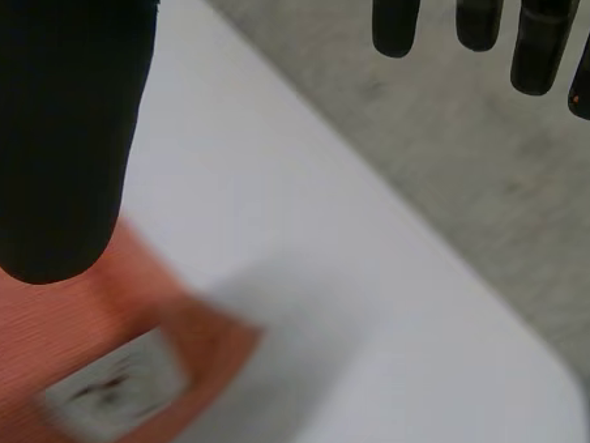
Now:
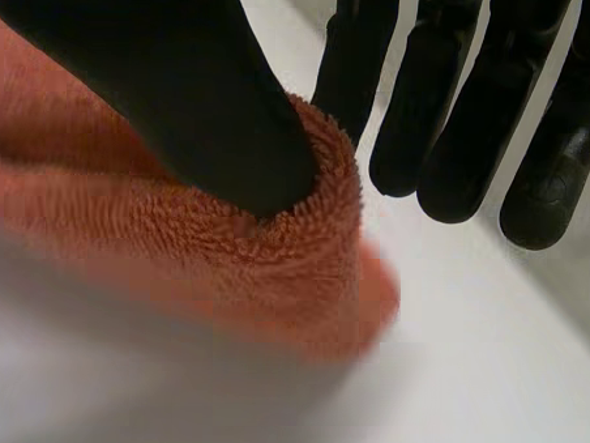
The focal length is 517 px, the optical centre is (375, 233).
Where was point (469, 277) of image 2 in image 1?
[249, 122]
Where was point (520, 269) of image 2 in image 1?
[316, 116]
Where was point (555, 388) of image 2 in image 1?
[336, 214]
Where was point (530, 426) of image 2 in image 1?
[300, 244]
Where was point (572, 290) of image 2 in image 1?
[366, 132]
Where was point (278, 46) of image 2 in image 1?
out of view
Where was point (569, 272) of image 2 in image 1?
[362, 114]
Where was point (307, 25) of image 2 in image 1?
out of view
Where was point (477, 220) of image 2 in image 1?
[270, 71]
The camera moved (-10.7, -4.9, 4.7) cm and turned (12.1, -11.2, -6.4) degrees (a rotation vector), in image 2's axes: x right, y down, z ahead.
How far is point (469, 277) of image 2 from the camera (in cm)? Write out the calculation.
Same point in image 1: (249, 122)
Lens distortion: small
Without the rotation = (249, 122) rotated by (-12.1, 11.2, 6.4) degrees = (361, 227)
Disparity in x = 361 − 469 = -108 px
Pixels from centre = 361 − 375 = -14 px
Depth = (focal length × move right − pixels from centre × move ahead) ÷ disparity = (517 × (-10.7) − (-14) × 4.7) ÷ (-108) = (-5531.9 − (-65.8)) ÷ (-108) = -5466.1 ÷ (-108) = 50.6 cm
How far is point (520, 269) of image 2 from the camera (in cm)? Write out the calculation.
Same point in image 1: (316, 116)
Lens distortion: small
Without the rotation = (316, 116) rotated by (-12.1, 11.2, 6.4) degrees = (425, 227)
Disparity in x = 425 − 520 = -95 px
Pixels from centre = 425 − 375 = 50 px
Depth = (focal length × move right − pixels from centre × move ahead) ÷ disparity = (517 × (-10.7) − 50 × 4.7) ÷ (-95) = (-5531.9 − 235) ÷ (-95) = -5766.9 ÷ (-95) = 60.7 cm
